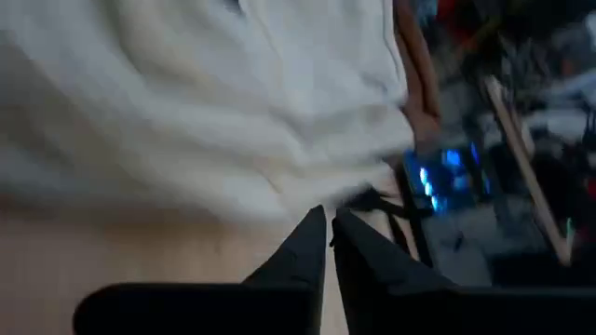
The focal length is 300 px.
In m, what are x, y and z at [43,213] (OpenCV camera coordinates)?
(-0.154, 0.027, 0.180)

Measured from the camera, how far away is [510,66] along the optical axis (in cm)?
233.9

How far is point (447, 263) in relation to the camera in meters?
2.639

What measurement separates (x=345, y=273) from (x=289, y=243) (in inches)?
0.82

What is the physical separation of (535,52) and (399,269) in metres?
2.923

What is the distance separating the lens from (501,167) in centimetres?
229.1

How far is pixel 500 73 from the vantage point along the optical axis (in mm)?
2363

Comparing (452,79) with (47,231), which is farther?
(452,79)

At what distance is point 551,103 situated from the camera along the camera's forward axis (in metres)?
2.220

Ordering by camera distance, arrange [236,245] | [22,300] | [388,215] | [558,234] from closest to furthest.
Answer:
[22,300] → [236,245] → [388,215] → [558,234]

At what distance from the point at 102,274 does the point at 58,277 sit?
2.3 cm

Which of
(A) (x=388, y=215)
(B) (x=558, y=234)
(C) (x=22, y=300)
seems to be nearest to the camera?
(C) (x=22, y=300)

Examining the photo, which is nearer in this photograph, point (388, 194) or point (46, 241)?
point (46, 241)

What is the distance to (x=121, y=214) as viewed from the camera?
0.208 m

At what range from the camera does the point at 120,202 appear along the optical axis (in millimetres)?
210

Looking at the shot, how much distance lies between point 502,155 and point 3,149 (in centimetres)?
271.7

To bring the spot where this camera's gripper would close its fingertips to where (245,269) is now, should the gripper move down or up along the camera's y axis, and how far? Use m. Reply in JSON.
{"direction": "down", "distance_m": 0.068}

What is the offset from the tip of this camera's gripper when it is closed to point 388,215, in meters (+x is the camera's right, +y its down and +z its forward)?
(0.122, 0.050, 0.342)

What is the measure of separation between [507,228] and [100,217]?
2.812 m

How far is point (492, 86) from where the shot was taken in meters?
2.161

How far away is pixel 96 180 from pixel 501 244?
2.873 metres

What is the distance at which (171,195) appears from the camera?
0.751 feet

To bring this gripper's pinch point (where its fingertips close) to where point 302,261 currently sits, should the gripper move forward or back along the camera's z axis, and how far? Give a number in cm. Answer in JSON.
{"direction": "back", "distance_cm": 4.3}

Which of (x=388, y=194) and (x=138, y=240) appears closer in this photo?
(x=138, y=240)

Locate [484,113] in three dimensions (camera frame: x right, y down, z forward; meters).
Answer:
(1.451, -0.441, 2.358)

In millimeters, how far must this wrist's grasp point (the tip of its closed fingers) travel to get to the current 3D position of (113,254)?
164

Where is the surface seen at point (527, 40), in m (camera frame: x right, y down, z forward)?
(1.706, -0.965, 2.244)
